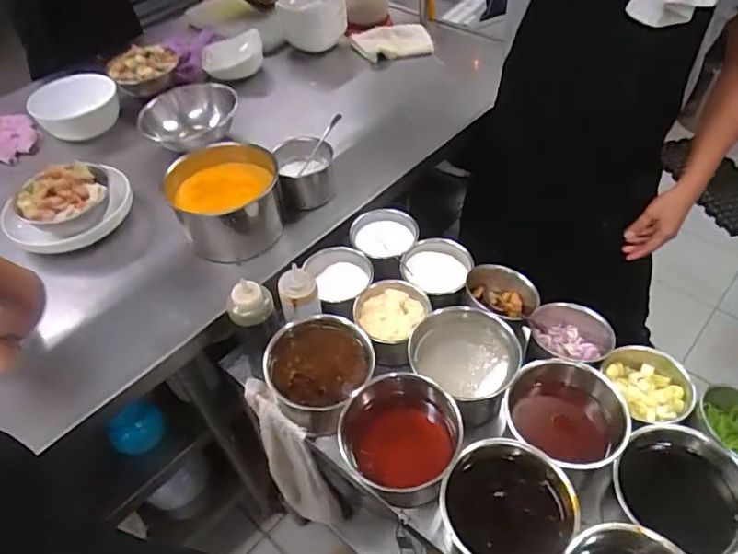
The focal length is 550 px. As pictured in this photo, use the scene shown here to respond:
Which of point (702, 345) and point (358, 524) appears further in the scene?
point (702, 345)

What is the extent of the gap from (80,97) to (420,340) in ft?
3.137

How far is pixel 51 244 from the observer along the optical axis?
0.967 m

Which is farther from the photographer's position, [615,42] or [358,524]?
[358,524]

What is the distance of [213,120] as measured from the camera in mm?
1210

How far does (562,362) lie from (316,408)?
1.140 feet

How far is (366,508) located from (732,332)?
1.244 metres

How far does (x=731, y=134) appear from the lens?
0.963 m

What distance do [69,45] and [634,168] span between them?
4.603 feet

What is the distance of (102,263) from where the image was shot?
0.986 meters

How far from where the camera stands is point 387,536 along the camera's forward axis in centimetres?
120.3

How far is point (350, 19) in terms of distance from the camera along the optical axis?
4.930 ft

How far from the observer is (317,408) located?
29.31 inches

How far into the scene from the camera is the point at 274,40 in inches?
58.17

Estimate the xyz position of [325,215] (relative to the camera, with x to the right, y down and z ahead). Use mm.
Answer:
(-84, -117, 1047)

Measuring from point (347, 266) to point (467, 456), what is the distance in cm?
39.2

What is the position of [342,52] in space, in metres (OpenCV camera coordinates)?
(-0.068, -0.582, 1.420)

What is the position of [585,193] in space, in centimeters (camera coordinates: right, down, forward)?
(60.3, -23.2, 152.3)

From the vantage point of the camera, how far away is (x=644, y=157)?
136.7 centimetres

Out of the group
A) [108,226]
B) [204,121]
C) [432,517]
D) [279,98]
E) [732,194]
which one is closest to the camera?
[432,517]

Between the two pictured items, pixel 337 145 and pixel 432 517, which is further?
pixel 337 145

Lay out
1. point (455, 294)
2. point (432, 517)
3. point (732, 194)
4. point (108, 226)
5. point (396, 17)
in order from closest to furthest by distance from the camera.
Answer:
point (432, 517) < point (455, 294) < point (108, 226) < point (396, 17) < point (732, 194)

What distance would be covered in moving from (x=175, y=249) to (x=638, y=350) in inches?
30.71
